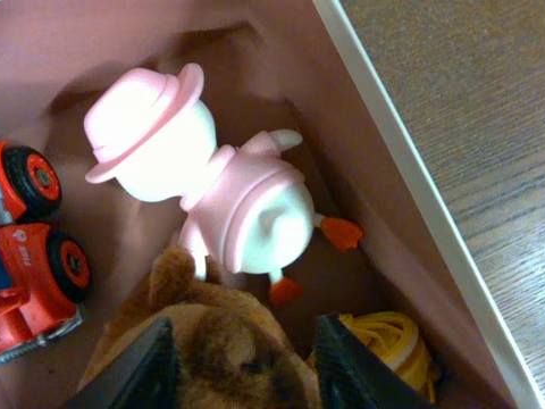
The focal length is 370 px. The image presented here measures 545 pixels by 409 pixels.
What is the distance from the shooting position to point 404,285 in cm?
15.4

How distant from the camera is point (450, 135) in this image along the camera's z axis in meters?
0.202

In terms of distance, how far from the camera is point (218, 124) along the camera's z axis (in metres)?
0.190

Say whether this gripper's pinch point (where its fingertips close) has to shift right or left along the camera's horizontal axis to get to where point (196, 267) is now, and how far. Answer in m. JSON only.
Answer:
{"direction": "left", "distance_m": 0.025}

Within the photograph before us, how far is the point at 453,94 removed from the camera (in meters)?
0.204

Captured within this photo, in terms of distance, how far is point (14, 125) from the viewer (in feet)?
0.568

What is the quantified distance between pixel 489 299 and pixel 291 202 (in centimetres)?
7.0

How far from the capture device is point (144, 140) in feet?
0.432

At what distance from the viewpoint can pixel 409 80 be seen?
7.96 inches

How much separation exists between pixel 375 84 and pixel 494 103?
135 mm

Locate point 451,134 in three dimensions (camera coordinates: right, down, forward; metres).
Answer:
(0.095, -0.037, 0.202)

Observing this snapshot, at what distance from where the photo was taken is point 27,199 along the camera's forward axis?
0.147m

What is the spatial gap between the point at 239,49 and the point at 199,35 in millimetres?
22

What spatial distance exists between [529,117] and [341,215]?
11.8 centimetres

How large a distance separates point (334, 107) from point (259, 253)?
2.43 inches

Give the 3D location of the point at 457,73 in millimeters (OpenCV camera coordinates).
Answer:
(100, -71, 205)

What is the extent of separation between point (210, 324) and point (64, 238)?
100 millimetres

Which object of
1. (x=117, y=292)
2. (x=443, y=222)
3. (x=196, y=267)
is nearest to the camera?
(x=443, y=222)

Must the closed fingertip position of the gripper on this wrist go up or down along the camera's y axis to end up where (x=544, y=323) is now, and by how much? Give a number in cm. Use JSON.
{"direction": "down", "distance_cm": 2.8}

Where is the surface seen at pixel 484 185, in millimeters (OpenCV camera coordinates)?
(112, -10, 202)

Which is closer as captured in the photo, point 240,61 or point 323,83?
point 323,83

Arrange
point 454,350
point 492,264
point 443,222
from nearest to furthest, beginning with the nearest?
1. point 443,222
2. point 454,350
3. point 492,264

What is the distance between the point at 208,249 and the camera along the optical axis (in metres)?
0.154

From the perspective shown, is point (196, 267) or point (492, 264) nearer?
point (196, 267)

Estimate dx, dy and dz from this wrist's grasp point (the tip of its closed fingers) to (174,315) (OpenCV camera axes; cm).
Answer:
(-2.0, -0.4, 0.3)

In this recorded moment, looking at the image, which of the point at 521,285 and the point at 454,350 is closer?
the point at 454,350

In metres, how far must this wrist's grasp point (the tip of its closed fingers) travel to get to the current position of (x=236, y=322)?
0.006
